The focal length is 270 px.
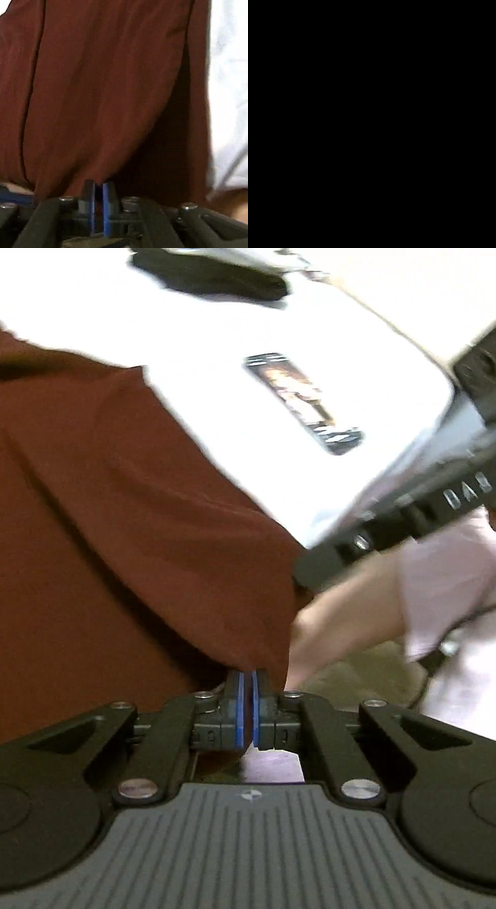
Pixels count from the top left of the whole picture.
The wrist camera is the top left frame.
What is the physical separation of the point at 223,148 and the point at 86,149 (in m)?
0.133

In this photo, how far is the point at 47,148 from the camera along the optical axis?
29.8 cm

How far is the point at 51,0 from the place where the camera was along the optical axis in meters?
0.366

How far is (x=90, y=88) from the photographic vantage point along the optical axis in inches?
11.38

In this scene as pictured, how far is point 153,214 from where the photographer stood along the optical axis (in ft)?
0.291

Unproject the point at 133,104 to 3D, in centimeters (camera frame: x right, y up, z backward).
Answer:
(0.9, 1.8, -24.8)

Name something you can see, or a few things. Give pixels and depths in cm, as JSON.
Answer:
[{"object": "dark red garment", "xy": [104, 53], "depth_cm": 28.8}]

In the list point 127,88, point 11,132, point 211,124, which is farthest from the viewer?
point 11,132

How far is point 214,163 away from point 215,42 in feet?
0.357

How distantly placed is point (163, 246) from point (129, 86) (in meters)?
0.203

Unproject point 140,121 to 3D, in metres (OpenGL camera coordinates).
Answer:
(0.014, 0.002, -0.237)

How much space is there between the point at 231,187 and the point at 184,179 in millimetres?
41

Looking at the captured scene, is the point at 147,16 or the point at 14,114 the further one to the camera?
the point at 14,114

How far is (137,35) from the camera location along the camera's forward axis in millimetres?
264

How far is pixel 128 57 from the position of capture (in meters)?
0.265

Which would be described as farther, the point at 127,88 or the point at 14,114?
the point at 14,114

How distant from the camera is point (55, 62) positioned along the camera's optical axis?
329 mm

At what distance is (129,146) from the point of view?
234 mm
